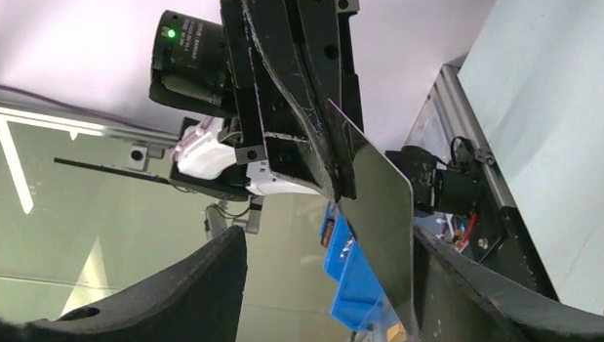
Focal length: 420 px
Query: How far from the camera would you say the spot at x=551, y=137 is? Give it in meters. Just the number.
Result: 0.47
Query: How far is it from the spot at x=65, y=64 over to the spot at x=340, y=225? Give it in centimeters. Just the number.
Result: 64
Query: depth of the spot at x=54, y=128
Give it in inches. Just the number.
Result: 36
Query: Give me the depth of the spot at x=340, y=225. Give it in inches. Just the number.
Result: 38
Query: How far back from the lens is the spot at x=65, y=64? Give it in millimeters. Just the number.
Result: 833
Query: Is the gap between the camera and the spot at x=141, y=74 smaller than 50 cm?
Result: no
